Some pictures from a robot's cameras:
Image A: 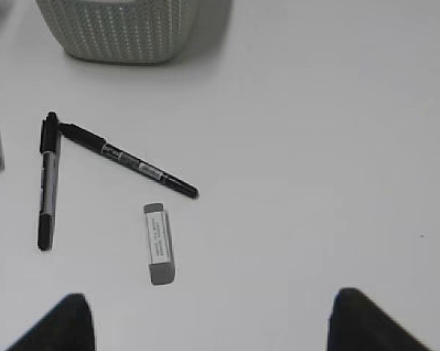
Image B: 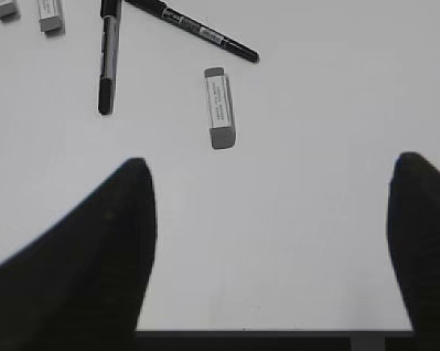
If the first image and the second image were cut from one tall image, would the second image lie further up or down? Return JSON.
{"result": "down"}

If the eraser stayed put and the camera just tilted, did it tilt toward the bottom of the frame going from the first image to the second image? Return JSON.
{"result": "yes"}

